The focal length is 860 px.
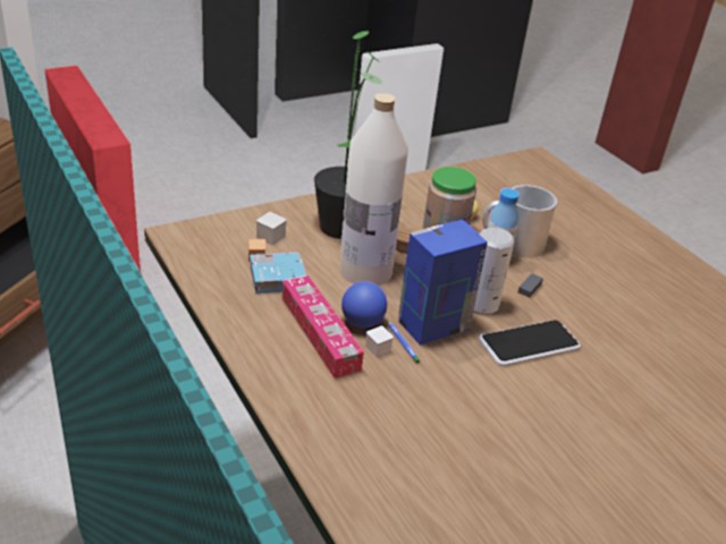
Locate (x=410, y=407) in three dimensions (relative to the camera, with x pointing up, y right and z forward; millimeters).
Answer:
(-186, 64, 1181)

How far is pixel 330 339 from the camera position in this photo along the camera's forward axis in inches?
48.25

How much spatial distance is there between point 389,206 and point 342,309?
0.569 feet

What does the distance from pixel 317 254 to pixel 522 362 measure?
15.63 inches

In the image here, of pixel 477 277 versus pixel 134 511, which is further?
pixel 477 277

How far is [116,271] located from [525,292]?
77.8cm

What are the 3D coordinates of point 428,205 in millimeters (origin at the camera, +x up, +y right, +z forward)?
(114, 112, 1489)

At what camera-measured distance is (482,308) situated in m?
1.354

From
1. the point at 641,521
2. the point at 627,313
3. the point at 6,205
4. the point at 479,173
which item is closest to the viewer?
the point at 641,521

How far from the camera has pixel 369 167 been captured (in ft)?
4.170

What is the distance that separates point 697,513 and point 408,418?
376mm

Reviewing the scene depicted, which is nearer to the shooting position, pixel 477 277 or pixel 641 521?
pixel 641 521

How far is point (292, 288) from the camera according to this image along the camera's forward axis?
1315 millimetres

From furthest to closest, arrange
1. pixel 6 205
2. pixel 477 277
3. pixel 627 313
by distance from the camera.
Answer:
pixel 6 205 > pixel 627 313 > pixel 477 277

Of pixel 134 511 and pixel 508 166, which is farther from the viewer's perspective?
pixel 508 166

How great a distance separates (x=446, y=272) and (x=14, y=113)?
2.142 feet

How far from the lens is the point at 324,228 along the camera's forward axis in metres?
1.500

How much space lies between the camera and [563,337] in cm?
132.2

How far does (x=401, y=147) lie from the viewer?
127.3 cm

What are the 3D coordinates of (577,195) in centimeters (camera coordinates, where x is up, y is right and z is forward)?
(15.0, 42.2, 170.1)

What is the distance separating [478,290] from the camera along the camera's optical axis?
4.394 ft

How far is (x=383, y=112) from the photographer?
1.249 m

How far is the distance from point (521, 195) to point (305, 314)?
0.486 m
